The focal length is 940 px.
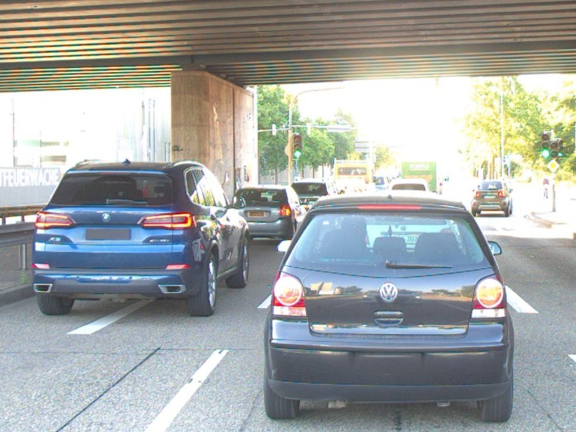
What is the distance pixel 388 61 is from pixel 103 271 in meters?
21.8

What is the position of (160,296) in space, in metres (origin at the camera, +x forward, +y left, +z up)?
(10.02, 1.33, -0.80)

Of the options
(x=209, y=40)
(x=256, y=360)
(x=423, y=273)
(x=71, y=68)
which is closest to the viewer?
(x=423, y=273)

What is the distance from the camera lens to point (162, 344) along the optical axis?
9.22m

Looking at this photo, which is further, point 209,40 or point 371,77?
point 371,77

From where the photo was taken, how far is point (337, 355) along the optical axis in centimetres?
546

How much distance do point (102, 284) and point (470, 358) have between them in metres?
5.43

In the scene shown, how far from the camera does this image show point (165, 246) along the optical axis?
10019 millimetres

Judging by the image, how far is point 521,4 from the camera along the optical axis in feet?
65.3

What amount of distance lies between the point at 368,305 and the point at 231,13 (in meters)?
16.0

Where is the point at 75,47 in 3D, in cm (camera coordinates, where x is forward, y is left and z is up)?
(2646, 588, 448)

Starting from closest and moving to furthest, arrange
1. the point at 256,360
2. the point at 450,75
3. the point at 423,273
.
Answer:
the point at 423,273
the point at 256,360
the point at 450,75

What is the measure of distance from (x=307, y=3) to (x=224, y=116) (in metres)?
13.2

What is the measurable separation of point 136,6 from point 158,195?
35.9 ft

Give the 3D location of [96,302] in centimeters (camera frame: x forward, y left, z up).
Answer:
(1094, 217, -94)

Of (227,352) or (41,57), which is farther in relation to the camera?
(41,57)

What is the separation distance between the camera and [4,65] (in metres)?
32.7

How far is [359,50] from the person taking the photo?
95.6 feet

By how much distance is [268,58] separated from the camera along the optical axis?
29848 millimetres

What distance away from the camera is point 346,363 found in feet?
18.0

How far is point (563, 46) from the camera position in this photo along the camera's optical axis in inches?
1073

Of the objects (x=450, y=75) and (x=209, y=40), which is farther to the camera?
(x=450, y=75)

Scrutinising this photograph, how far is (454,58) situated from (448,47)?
0.99 metres
